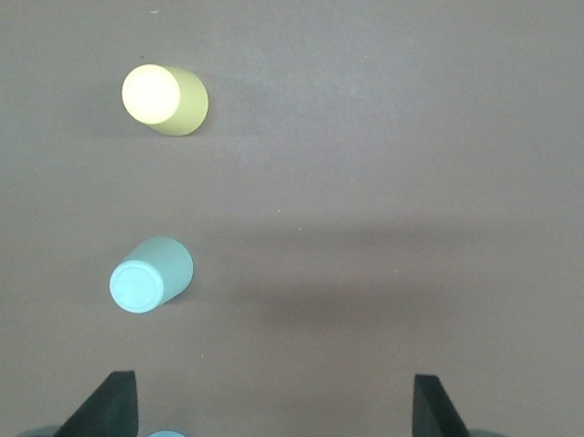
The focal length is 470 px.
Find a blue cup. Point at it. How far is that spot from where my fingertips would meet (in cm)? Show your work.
Where the fingertips would meet: pixel (280, 385), depth ≈ 16.4 cm
Blue cup: pixel (156, 272), depth ≈ 47.7 cm
Ahead = object depth - fingertip depth = 47.7 - 16.4 = 31.3 cm
Right of the fingertips ≈ -14.7 cm
Down from the fingertips ≈ -0.1 cm
Straight-line distance = sqrt(ahead^2 + right^2 + down^2) = sqrt(31.3^2 + (-14.7)^2 + (-0.1)^2) = 34.6 cm
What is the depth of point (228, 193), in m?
0.548
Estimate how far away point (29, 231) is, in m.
0.556
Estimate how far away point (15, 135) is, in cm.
54.0
